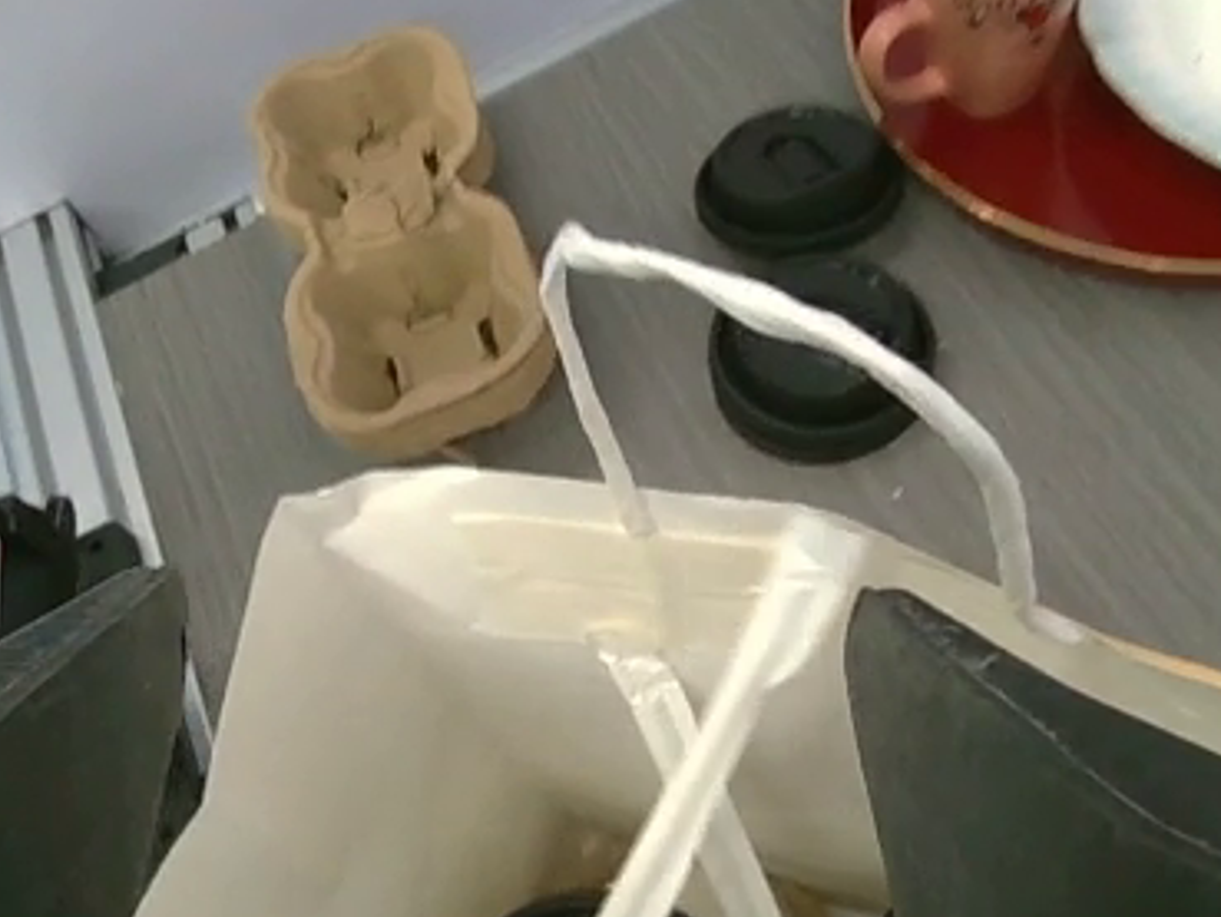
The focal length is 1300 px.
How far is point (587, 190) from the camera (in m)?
0.613
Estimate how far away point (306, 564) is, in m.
0.247
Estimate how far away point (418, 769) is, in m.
0.286
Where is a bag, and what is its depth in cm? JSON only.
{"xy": [474, 660], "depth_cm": 28.1}
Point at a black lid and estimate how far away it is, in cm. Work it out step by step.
Location: (805, 180)
Endpoints: (696, 182), (901, 182)
Span in the image = 901 - 696 = 205 px
Real span ≈ 8.7 cm
Depth = focal length · real span / span in the image = 1300 · 8.7 / 205 = 55.2 cm
